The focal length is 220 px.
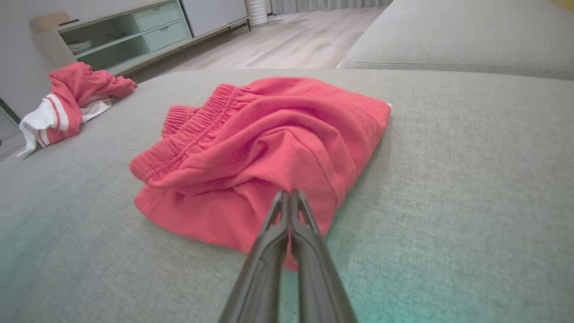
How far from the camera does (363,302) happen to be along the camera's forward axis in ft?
0.35

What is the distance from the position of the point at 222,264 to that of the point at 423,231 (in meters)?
0.12

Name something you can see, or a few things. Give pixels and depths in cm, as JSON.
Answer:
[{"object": "low cabinet", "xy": [134, 31], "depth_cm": 166.8}]

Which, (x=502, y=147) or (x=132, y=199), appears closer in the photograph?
(x=502, y=147)

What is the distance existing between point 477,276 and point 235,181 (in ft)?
0.43

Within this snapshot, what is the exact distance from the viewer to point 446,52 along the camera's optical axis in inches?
16.18

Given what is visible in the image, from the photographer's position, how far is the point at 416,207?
133mm

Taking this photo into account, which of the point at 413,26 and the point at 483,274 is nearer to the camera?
the point at 483,274

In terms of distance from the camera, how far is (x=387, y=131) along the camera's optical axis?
186 millimetres

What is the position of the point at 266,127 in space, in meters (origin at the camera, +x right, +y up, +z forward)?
(-0.012, 0.029, 0.122)

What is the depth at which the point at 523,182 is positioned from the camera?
0.13m

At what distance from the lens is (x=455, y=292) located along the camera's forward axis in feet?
0.33

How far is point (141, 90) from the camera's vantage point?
1.370ft

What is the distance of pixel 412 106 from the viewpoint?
20.9 centimetres

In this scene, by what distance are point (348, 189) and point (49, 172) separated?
0.35 metres

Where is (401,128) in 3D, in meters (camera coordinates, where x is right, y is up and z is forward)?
(0.096, 0.043, 0.186)

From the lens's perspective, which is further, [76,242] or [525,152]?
[76,242]

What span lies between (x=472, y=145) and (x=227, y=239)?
18.5cm
